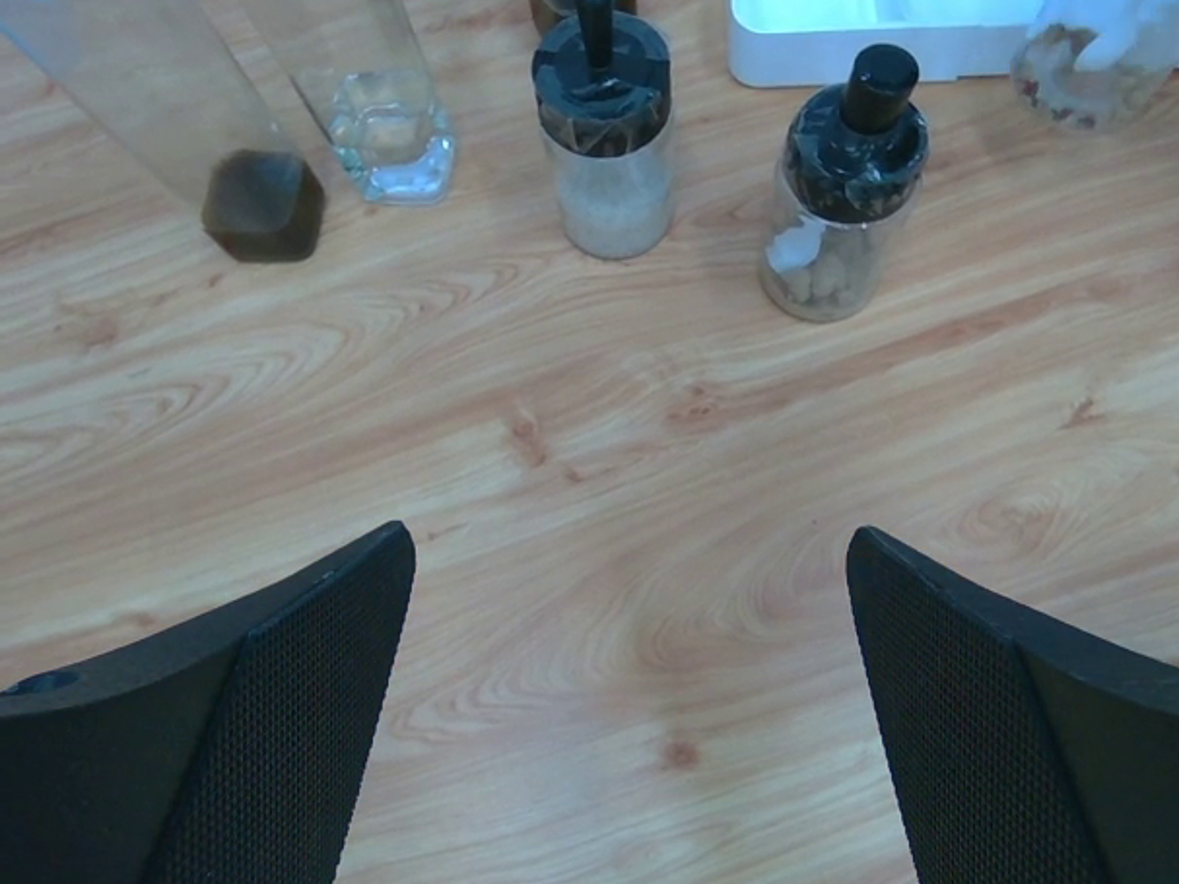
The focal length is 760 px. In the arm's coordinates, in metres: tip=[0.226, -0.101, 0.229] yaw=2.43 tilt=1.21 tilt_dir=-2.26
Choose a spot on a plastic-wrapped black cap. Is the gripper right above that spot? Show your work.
Plastic-wrapped black cap: pixel (603, 67)
Where the gripper would land: (663, 645)
Gap right in the picture ≈ -0.021 m
Gap up in the picture ≈ 0.231 m
Picture right, in the arm's axes = (cos(yaw), sin(yaw)) = (cos(2.43), sin(2.43)) = (-0.757, 0.653)
Picture up, in the arm's axes = (-sin(yaw), cos(yaw)) = (-0.653, -0.757)
Move = gap right × picture right + gap up × picture up = -0.021 × (-0.757, 0.653) + 0.231 × (-0.653, -0.757) = (-0.135, -0.189) m
Goal = tip + move = (0.226, -0.101) + (-0.135, -0.189) = (0.091, -0.290) m
Distance to move = √((-0.135)² + (-0.189)²) = 0.232 m
Lined up (within 0.02 m)? 0.232 ≥ 0.02, so no
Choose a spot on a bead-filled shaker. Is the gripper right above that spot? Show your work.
Bead-filled shaker: pixel (857, 140)
Where the gripper would land: (663, 645)
Gap right in the picture ≈ 0.083 m
Gap up in the picture ≈ 0.186 m
Picture right, in the arm's axes = (cos(yaw), sin(yaw)) = (cos(2.43), sin(2.43)) = (-0.757, 0.653)
Picture up, in the arm's axes = (-sin(yaw), cos(yaw)) = (-0.653, -0.757)
Move = gap right × picture right + gap up × picture up = 0.083 × (-0.757, 0.653) + 0.186 × (-0.653, -0.757) = (-0.184, -0.087) m
Goal = tip + move = (0.226, -0.101) + (-0.184, -0.087) = (0.042, -0.188) m
Distance to move = √((-0.184)² + (-0.087)²) = 0.204 m
Lined up (within 0.02 m)? 0.204 ≥ 0.02, so no
